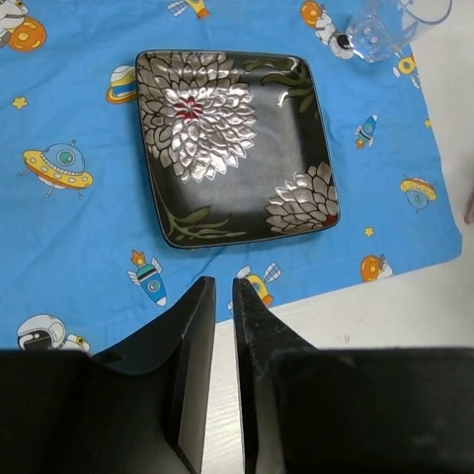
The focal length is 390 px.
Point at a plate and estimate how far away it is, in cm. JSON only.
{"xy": [239, 162], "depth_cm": 39.3}
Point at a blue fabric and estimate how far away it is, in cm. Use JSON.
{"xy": [52, 256], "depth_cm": 32.8}
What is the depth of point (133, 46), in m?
0.376
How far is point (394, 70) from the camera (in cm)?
49.2
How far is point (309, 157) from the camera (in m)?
0.414
